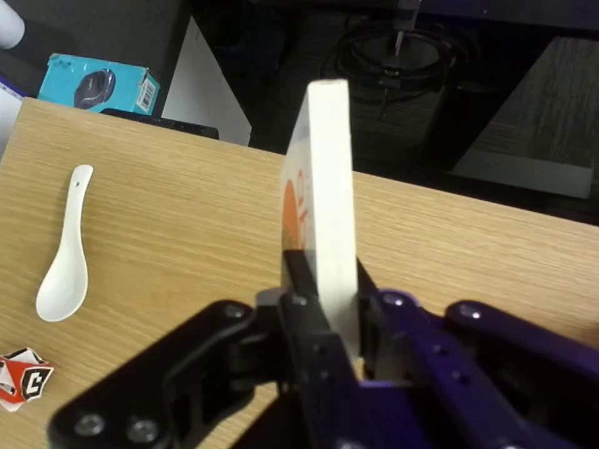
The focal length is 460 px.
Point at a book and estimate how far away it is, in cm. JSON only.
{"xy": [316, 184], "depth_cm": 14.3}
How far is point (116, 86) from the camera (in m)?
0.616
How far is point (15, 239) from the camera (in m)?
0.410
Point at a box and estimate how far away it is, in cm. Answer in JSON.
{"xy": [94, 85], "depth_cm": 62.4}
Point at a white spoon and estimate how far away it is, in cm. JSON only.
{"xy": [63, 285], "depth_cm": 38.2}
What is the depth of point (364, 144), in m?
1.161
